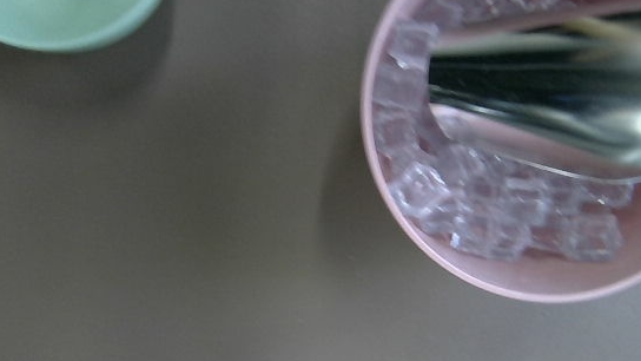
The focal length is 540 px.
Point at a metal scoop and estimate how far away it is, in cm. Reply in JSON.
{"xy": [599, 93], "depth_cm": 25.9}
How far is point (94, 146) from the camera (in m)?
0.344
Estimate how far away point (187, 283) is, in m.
0.353
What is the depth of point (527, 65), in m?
0.265
